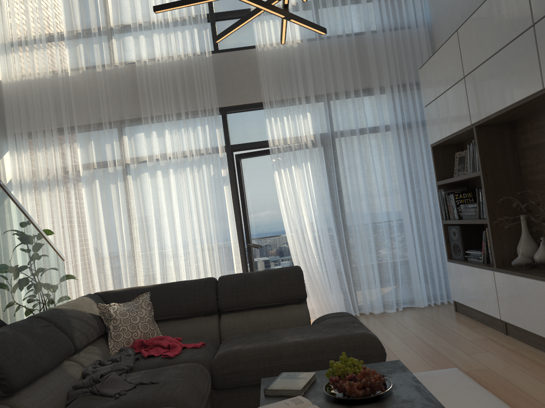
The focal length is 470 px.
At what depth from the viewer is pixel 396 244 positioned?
507 cm

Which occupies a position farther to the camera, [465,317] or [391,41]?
[391,41]

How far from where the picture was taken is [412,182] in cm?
511

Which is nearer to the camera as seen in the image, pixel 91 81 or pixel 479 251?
pixel 479 251

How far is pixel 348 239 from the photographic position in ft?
17.0

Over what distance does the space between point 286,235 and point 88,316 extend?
2.37m

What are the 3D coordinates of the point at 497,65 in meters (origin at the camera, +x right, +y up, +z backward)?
(1.56, 0.96, -3.27)

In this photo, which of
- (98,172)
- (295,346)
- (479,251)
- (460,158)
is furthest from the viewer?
(98,172)

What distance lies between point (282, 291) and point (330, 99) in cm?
255

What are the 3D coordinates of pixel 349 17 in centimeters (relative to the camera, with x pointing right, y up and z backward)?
(85, 206, -520)

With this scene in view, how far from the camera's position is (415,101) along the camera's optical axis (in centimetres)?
514

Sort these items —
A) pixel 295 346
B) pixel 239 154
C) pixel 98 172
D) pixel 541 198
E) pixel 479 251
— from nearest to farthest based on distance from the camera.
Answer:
pixel 295 346 → pixel 541 198 → pixel 479 251 → pixel 98 172 → pixel 239 154

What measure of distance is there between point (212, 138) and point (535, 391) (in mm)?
3688

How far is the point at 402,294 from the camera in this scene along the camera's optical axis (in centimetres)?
515

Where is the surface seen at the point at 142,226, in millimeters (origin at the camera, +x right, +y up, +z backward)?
(-1390, -242, -5040)

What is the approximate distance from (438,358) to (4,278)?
2904mm

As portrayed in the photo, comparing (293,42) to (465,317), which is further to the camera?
(293,42)

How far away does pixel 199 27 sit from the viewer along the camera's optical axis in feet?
16.9

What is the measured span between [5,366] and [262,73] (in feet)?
12.8

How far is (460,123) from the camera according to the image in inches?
158

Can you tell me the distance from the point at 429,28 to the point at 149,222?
379cm

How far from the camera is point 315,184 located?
5.06m

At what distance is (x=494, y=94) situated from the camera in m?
3.38
